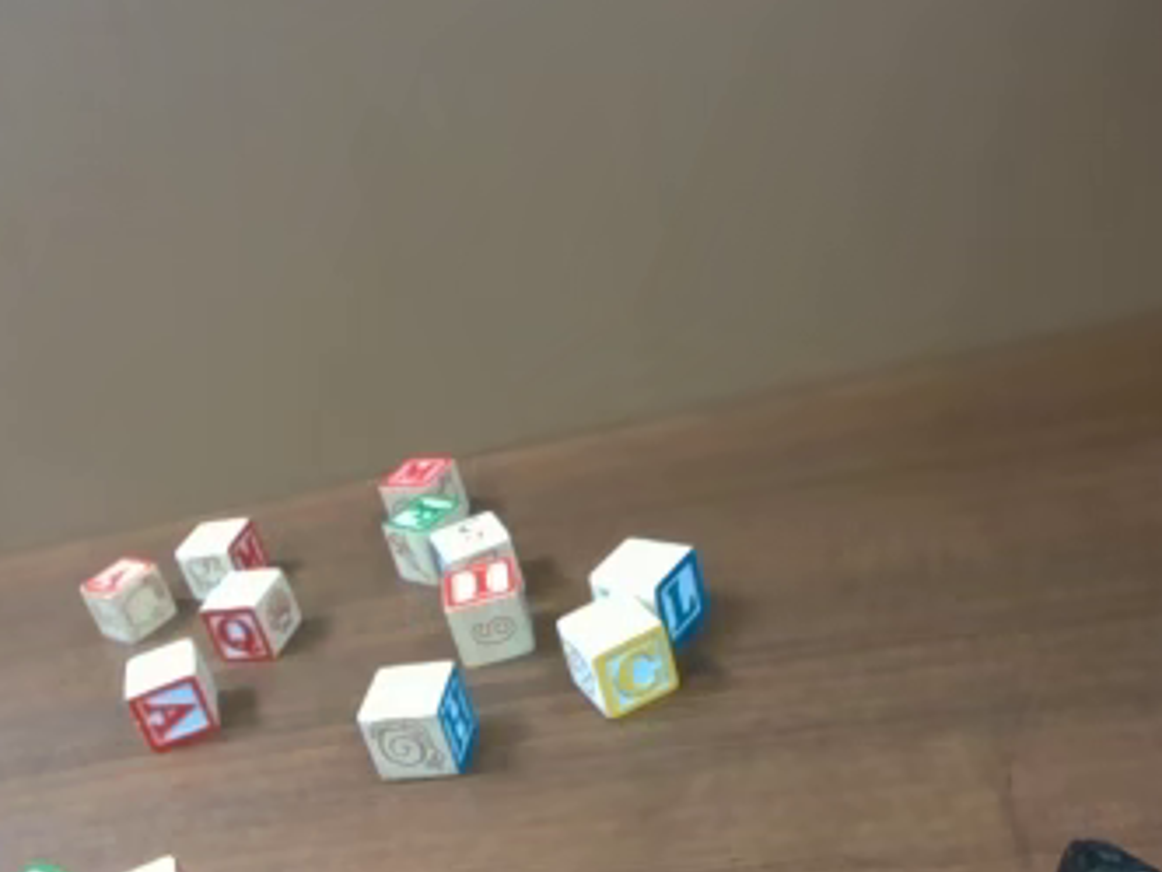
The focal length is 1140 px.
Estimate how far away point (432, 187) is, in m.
0.58
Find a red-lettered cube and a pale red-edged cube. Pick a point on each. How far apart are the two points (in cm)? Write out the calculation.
Red-lettered cube: at (169, 674), depth ≈ 46.0 cm
Pale red-edged cube: at (246, 614), depth ≈ 50.1 cm
Offset across the image ≈ 2.9 cm
Depth offset = 50.1 − 46.0 = 4.1 cm
Distance = √(offset across the image² + depth offset²) = √(2.9² + 4.1²) = 5.0 cm
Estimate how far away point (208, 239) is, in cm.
60.8
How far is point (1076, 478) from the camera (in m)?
0.46
